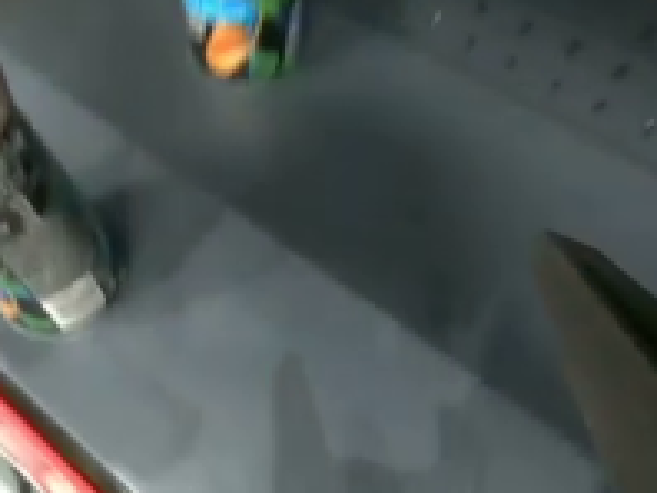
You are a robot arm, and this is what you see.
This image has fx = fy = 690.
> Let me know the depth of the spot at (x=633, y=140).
About 385 mm.
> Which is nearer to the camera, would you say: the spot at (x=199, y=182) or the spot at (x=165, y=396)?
The spot at (x=165, y=396).
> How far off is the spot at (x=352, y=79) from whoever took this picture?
About 417 mm.
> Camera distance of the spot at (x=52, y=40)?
About 423 mm.
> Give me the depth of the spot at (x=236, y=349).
About 331 mm.
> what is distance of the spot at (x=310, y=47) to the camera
About 428 mm.
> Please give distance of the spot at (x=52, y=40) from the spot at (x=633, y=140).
About 343 mm.
